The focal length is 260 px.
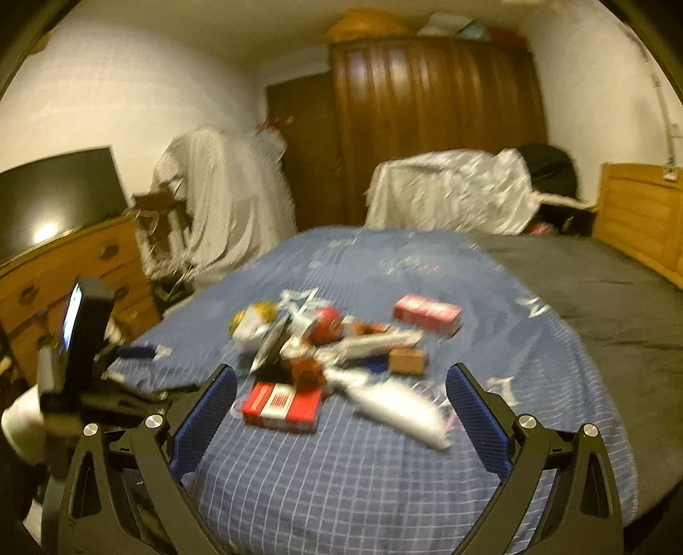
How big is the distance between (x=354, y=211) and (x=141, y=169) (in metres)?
1.70

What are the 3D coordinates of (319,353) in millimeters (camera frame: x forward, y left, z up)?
(374, 31, -87)

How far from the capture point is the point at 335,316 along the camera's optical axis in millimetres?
447

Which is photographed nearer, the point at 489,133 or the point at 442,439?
the point at 442,439

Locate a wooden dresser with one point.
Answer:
[64, 265]

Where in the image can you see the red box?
(282, 404)

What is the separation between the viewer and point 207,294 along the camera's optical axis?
2.212 feet

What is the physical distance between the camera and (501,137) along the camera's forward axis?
1596mm

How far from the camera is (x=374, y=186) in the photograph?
5.215ft

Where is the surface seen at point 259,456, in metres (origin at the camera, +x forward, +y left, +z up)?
(0.229, 0.086, -0.170)

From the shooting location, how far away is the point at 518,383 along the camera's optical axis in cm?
30.2

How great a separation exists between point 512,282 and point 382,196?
3.598 feet

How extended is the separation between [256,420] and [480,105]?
2.46m

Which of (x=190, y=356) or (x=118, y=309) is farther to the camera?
(x=118, y=309)

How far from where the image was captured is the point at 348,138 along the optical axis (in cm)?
192.4

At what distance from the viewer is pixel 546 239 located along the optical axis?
1.07 meters

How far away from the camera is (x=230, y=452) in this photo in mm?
229

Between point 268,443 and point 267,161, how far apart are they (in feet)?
7.84

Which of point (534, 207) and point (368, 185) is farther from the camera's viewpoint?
point (368, 185)
